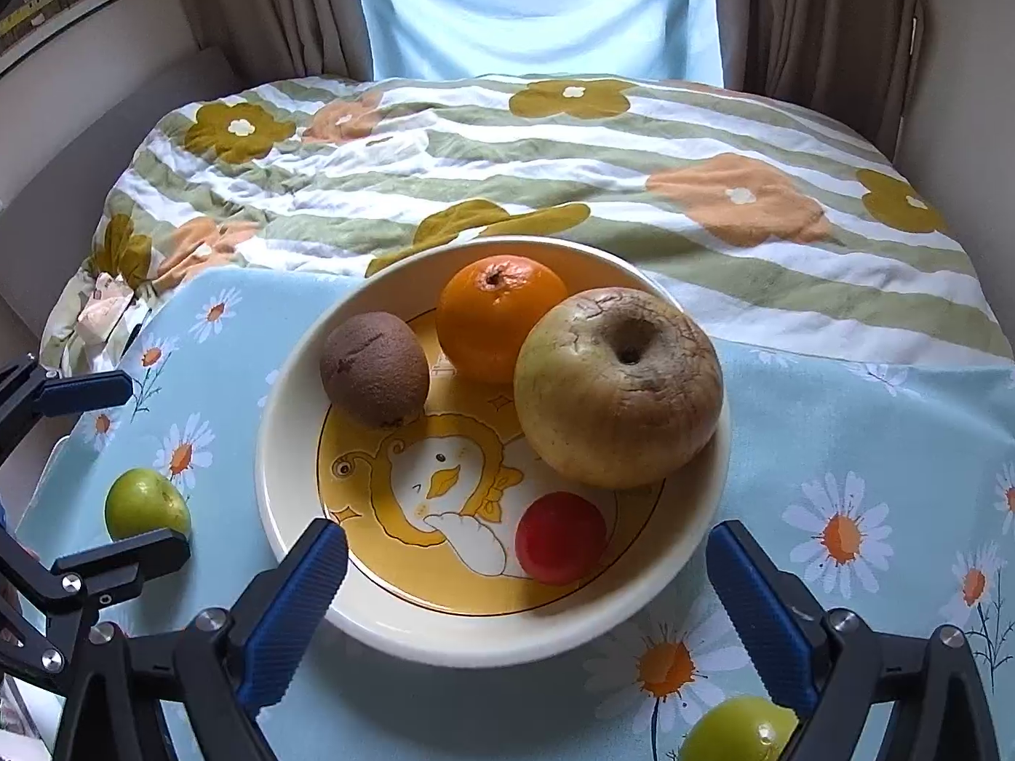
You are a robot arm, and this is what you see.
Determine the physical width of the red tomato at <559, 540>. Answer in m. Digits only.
0.030
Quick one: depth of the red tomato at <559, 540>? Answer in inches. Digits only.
5.7
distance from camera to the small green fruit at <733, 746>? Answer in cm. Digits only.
8.9
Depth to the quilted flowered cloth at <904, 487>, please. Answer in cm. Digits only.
15.7
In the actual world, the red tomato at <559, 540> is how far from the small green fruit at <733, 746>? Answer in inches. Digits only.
3.6
